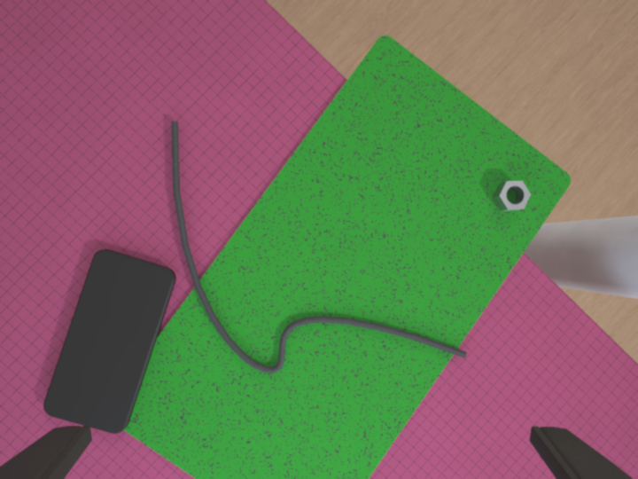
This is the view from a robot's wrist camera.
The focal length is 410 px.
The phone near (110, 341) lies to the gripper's left.
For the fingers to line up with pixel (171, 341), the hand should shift 4.9 in to the left.
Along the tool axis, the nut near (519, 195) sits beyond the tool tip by 11.5 in.
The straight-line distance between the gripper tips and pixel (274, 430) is 11.6 in.
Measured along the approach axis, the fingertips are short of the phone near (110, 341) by 9.2 in.
